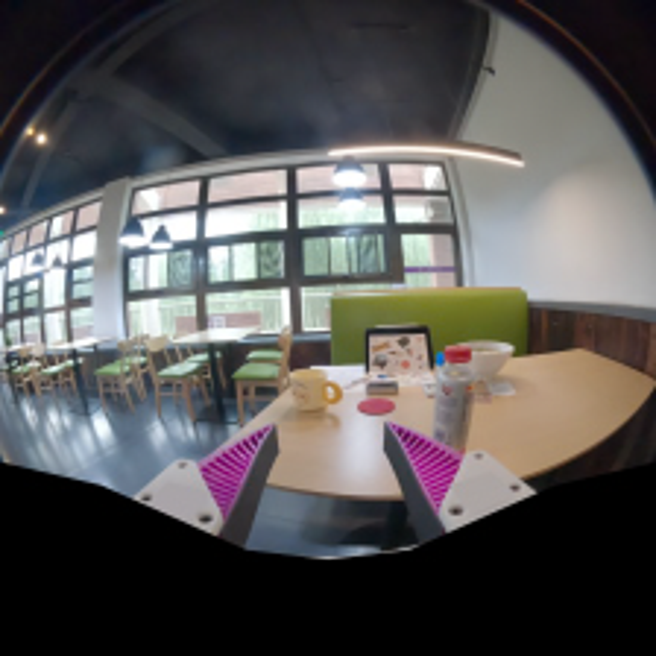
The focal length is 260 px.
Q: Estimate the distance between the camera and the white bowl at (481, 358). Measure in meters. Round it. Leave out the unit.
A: 0.6
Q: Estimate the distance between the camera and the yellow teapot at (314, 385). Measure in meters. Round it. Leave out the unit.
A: 0.6
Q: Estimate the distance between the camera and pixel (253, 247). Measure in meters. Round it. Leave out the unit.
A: 3.2
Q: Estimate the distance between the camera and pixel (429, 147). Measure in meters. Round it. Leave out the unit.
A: 1.0
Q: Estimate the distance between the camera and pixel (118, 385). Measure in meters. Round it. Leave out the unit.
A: 2.0
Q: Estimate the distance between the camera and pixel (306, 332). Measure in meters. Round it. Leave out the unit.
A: 3.4
